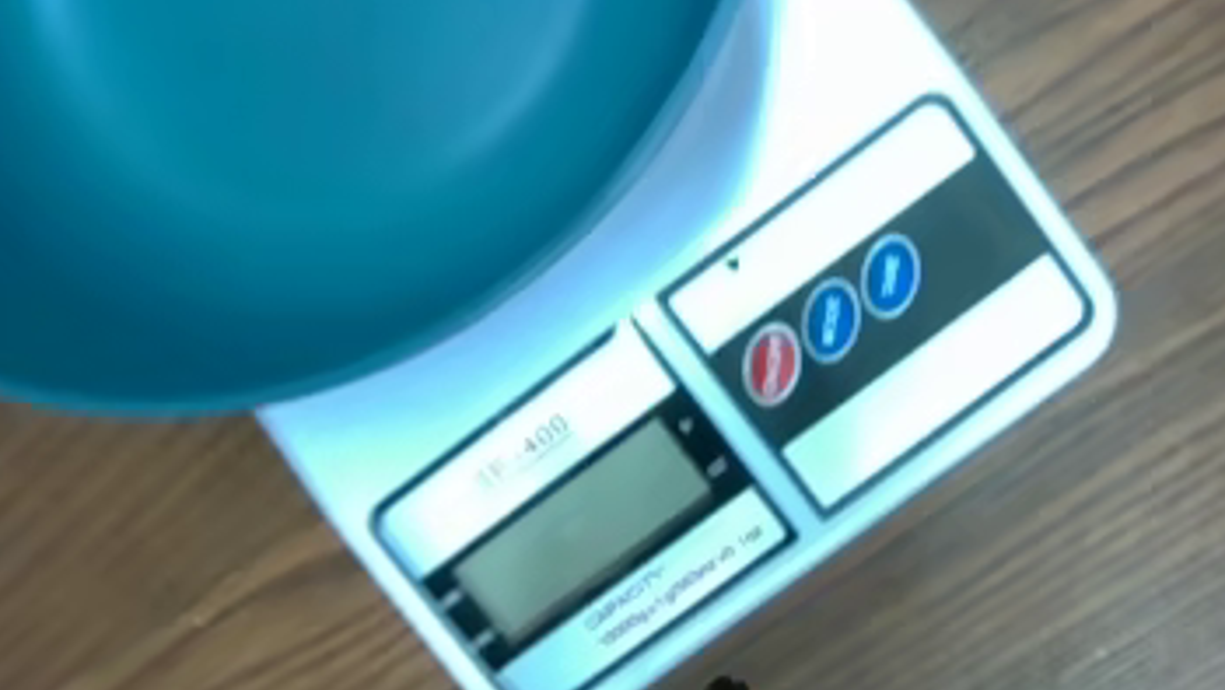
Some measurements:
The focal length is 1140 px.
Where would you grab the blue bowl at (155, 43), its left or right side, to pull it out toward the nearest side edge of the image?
left

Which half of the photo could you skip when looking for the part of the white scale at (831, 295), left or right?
left

